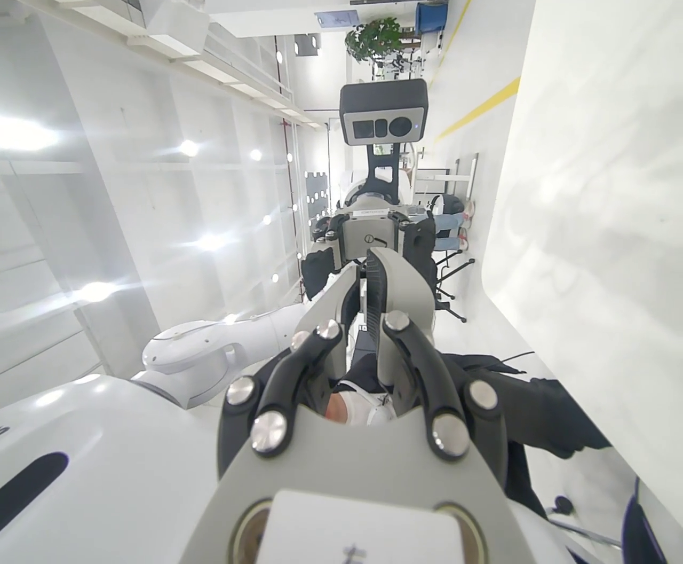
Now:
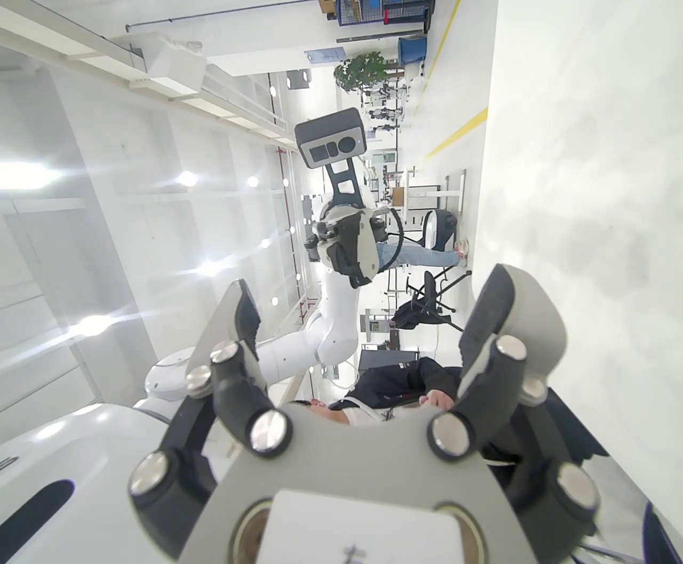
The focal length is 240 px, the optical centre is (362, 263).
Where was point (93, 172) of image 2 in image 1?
[91, 136]
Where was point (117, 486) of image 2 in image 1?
[112, 459]
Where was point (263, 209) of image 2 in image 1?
[266, 184]
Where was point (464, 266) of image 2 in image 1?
[467, 254]
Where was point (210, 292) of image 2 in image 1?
[211, 266]
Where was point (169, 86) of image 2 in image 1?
[170, 45]
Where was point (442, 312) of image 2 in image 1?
[441, 298]
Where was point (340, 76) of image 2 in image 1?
[352, 43]
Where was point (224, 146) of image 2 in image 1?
[227, 114]
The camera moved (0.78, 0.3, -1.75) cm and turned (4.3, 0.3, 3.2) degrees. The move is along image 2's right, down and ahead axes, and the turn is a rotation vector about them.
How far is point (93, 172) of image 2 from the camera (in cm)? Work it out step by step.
Match in image 1: (91, 136)
Lens distortion: small
Without the rotation = (91, 136) rotated by (-4.3, -0.3, -3.2) degrees = (91, 172)
Disparity in x = 91 − 93 = -2 px, too small to triangulate
Depth by eye ≈ 317.0 cm
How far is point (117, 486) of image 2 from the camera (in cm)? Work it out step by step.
Match in image 1: (112, 459)
Lens distortion: small
Without the rotation = (112, 459) rotated by (-4.3, -0.3, -3.2) degrees = (104, 508)
Disparity in y = 508 − 486 = 22 px
Pixels from centre = 508 − 263 = 245 px
Depth = (focal length × move down − pixels from centre × move ahead) / disparity = (240 × 0.3 − 245 × (-1.75)) / 22 = (72 − (-428.75)) / 22 = 500.75 / 22 = 22.8 cm
